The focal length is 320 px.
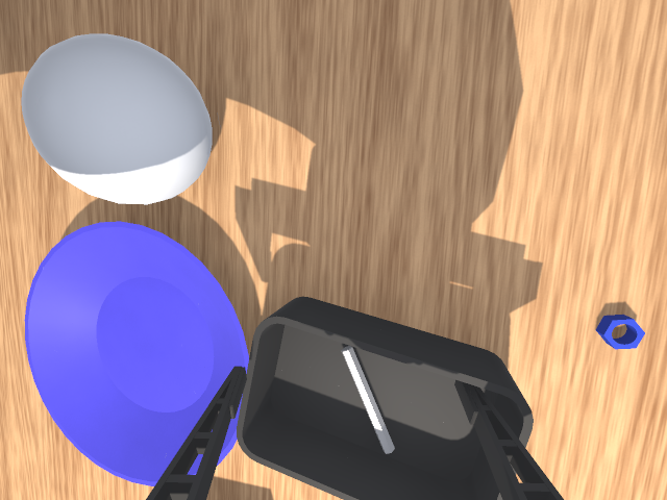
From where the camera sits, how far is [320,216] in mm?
169

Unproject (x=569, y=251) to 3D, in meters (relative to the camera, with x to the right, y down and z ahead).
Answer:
(0.105, 0.001, 0.142)

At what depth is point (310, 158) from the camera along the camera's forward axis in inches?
6.55

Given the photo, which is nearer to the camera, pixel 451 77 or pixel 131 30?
pixel 451 77

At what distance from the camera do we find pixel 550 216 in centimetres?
14.2

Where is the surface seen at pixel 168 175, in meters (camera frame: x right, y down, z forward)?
(-0.072, -0.032, 0.139)

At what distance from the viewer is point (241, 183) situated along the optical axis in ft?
0.583

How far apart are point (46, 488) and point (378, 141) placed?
356 mm

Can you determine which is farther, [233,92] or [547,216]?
[233,92]

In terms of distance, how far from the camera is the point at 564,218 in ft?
0.463

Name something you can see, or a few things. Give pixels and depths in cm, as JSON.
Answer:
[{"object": "plate", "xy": [129, 346], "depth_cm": 20.6}, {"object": "nut", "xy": [624, 341], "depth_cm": 13.7}, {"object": "tray", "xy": [331, 420], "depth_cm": 17.7}, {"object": "ball", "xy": [117, 119], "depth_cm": 11.8}]

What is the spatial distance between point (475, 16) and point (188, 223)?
180mm

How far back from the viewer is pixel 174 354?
0.198 m

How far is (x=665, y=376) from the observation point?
13.9cm

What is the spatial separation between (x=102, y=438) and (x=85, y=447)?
0.034ft

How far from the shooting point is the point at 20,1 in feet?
0.658

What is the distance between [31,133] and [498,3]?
198mm

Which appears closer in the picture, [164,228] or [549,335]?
[549,335]
